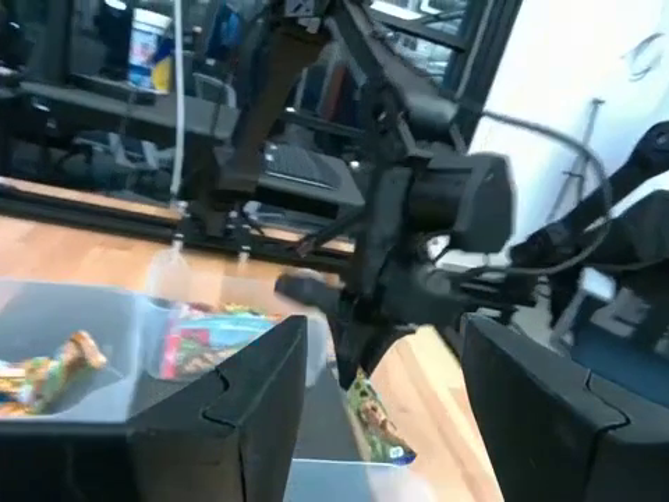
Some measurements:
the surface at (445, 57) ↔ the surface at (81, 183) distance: 2678 millimetres
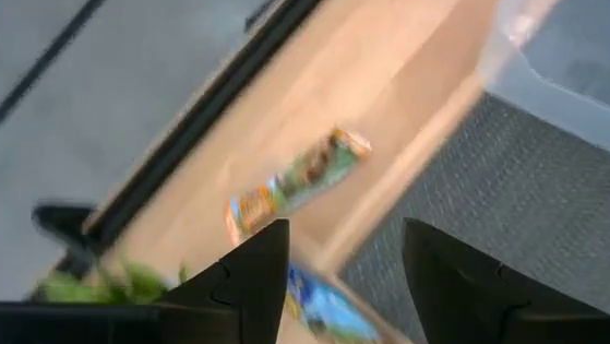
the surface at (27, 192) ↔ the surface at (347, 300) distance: 1372 millimetres
